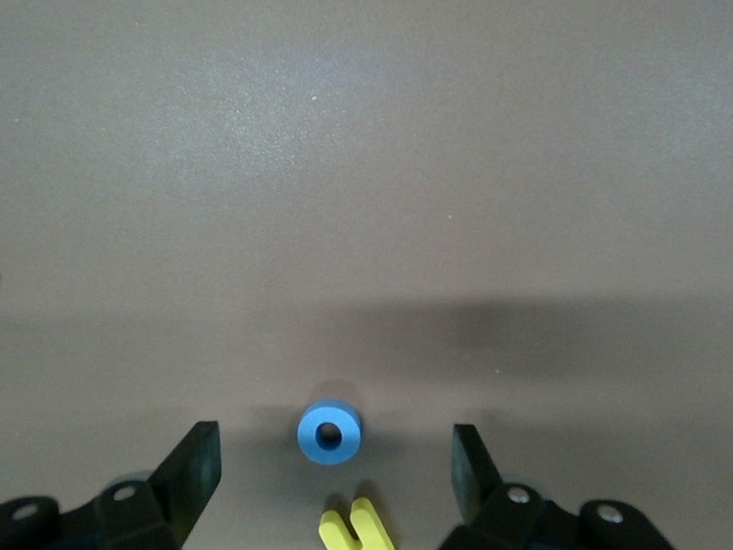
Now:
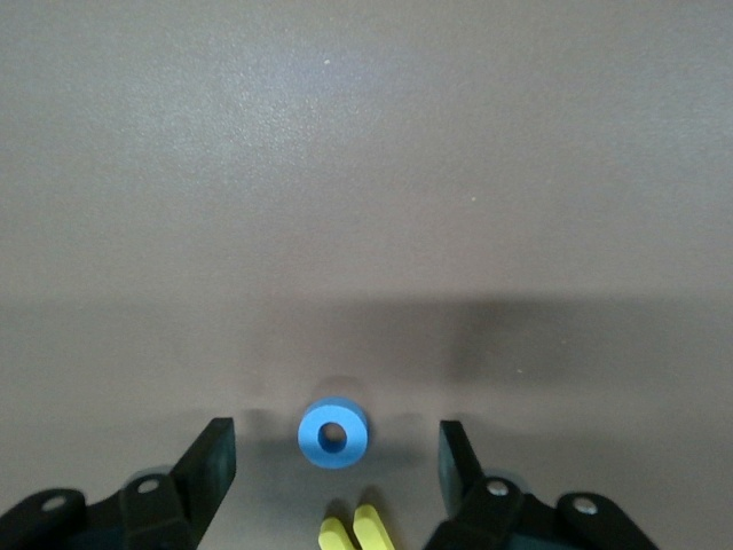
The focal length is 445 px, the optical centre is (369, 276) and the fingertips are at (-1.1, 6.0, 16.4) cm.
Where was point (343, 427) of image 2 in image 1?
[338, 426]
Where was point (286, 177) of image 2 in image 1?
[283, 184]
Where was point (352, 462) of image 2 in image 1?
[347, 458]
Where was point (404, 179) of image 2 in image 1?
[401, 183]
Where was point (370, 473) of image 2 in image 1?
[364, 469]
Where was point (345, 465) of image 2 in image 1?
[341, 462]
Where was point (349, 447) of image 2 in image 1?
[344, 445]
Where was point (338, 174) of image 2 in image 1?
[336, 179]
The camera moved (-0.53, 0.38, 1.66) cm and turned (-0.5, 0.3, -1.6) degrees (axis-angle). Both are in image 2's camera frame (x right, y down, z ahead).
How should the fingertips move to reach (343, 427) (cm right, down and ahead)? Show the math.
Same point in image 1: (338, 426)
Lens distortion: small
Without the rotation = (338, 426) rotated by (0.5, -0.3, 1.6) degrees = (332, 421)
Parallax in x = 332 − 343 = -11 px
Pixels from centre = 332 − 369 = -37 px
Depth = (focal length × move right − pixels from centre × move ahead) / parallax = (445 × (-0.53) − (-37) × 1.66) / (-11) = (-235.85 − (-61.42)) / (-11) = -174.43 / (-11) = 15.9 cm
Right of the camera = (x − centre x) × depth / focal length = (343 − 369) × 15.9 / 445 = -0.9 cm
Down from the camera = (y − centre y) × depth / focal length = (427 − 276) × 15.9 / 445 = 5.4 cm
Offset = (right, down, depth) − fingertips = (-0.9, 5.4, 15.9) − (-1.1, 6.0, 16.4) = (0.2, -0.6, -0.5) cm
Would closing now pinch that exact spot? yes
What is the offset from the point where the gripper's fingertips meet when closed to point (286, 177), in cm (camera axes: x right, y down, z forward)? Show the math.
Same point in image 1: (283, 184)
Lens distortion: small
Without the rotation = (283, 184) rotated by (0.5, -0.3, 1.6) degrees = (283, 177)
Parallax in x = 283 − 286 = -3 px, too small to triangulate
Depth by eye ≈ 15.6 cm
Right of the camera = (x − centre x) × depth / focal length = (286 − 369) × 15.6 / 445 = -2.9 cm
Down from the camera = (y − centre y) × depth / focal length = (177 − 276) × 15.6 / 445 = -3.5 cm
Offset = (right, down, depth) − fingertips = (-2.9, -3.5, 15.6) − (-1.1, 6.0, 16.4) = (-1.8, -9.5, -0.8) cm
Would closing now pinch that exact spot? no
